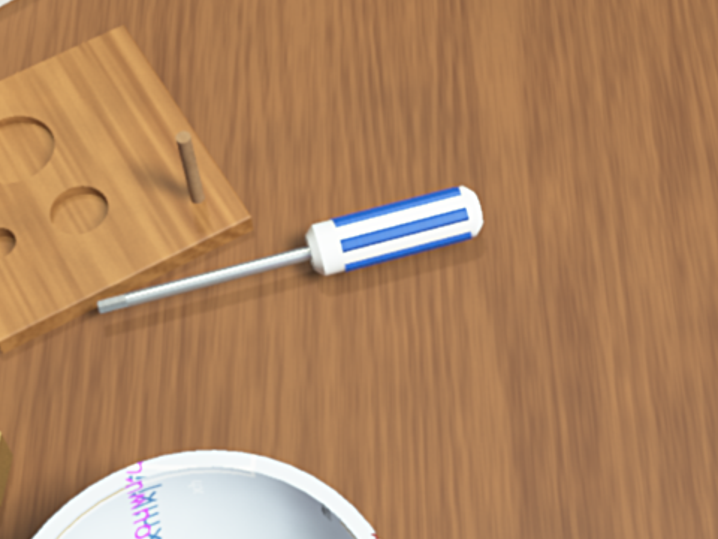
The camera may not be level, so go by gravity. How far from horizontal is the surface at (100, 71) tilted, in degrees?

0 deg.

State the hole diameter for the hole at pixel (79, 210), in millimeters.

22 millimeters.

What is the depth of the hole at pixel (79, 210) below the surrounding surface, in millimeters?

5 millimeters.

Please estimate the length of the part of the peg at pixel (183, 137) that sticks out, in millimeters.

36 millimeters.

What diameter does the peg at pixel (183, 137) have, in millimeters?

5 millimeters.

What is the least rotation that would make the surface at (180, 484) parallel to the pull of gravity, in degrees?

11 deg.

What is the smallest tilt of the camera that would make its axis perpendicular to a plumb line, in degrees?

57 deg.

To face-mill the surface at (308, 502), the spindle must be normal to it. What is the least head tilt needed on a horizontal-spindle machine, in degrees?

10 deg.

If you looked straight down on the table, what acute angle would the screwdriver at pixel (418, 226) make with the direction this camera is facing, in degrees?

79 deg.

